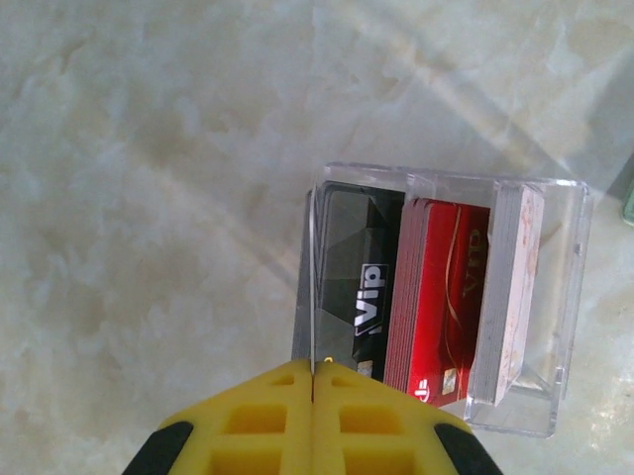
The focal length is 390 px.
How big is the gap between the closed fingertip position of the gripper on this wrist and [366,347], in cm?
6.4

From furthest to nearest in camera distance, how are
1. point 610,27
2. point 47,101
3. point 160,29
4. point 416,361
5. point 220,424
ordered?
point 47,101 → point 160,29 → point 610,27 → point 416,361 → point 220,424

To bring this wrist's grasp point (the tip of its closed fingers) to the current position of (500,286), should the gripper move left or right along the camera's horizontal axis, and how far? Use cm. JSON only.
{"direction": "right", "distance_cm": 7.1}

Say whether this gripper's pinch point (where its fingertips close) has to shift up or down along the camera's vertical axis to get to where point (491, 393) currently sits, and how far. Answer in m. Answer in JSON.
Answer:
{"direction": "down", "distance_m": 0.025}

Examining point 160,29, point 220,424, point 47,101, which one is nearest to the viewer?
point 220,424

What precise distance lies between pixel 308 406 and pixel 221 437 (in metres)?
0.017

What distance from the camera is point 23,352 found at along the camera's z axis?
11.50 inches

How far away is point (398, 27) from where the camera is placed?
0.206m

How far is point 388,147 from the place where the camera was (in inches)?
8.30

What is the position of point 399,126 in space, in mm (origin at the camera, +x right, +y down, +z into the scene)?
(48, -62, 209)

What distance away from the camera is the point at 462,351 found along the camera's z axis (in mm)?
169

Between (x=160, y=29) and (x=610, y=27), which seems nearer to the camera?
(x=610, y=27)

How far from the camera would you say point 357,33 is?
0.697 ft

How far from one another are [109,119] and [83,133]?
24 mm

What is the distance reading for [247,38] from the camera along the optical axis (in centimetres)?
23.1

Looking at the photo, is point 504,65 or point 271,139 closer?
point 504,65

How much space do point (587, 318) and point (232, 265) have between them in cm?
19.2

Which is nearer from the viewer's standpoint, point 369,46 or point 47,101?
point 369,46

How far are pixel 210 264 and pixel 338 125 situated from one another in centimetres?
11.5

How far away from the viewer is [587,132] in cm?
18.5

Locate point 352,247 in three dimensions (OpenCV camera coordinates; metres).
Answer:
(0.015, 0.003, 0.145)

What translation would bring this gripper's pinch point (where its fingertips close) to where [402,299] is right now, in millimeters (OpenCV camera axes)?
(35, -12, 57)

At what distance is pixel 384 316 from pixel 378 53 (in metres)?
0.142

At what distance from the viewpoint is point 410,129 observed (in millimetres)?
207

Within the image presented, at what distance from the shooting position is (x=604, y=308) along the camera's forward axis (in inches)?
7.31

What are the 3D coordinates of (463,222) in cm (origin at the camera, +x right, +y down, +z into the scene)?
(6.3, -0.8, 15.9)

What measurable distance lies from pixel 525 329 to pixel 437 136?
0.346ft
